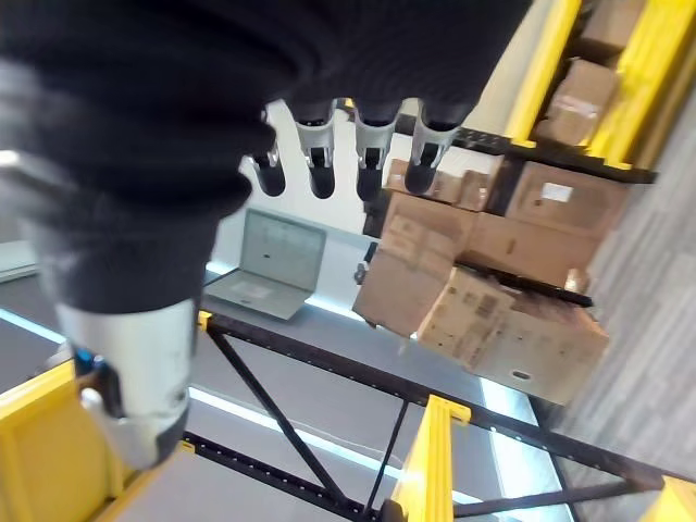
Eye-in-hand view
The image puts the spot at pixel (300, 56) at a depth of six centimetres.
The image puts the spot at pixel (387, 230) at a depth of one hundred twenty-six centimetres.
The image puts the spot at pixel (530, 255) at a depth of one hundred thirty centimetres.
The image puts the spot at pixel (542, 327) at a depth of one hundred six centimetres.
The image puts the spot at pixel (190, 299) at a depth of nine centimetres.
